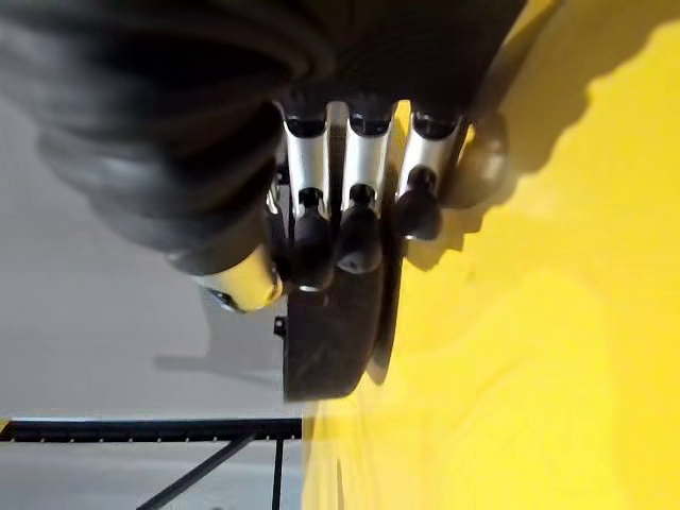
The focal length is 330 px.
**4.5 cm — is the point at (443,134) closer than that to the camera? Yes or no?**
no

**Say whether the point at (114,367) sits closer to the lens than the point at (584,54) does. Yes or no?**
no

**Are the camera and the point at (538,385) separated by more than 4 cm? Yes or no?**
yes

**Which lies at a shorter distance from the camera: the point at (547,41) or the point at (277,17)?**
the point at (277,17)

